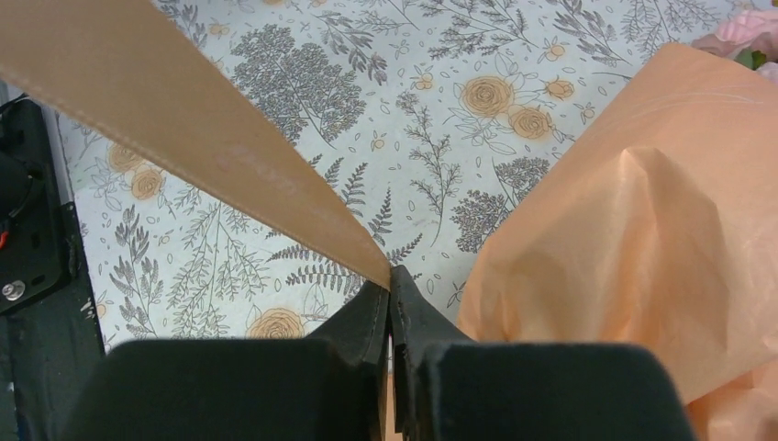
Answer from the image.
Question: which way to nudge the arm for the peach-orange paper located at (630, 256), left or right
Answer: The side of the gripper that the peach-orange paper is on is the right.

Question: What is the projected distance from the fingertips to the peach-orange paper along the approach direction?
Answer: Along the gripper's pointing direction, the peach-orange paper lies ahead of the fingertips by 1.5 cm.

